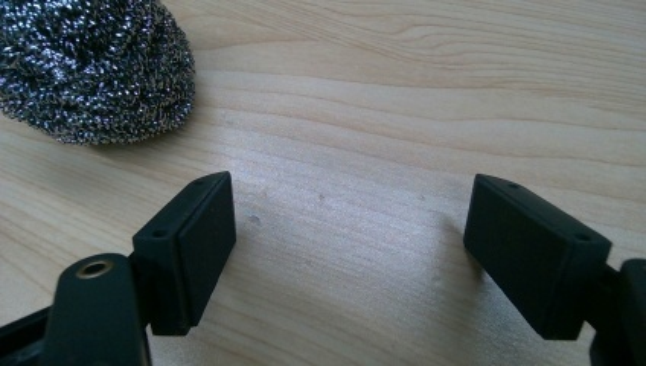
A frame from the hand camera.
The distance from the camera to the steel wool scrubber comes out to 9.0 cm.
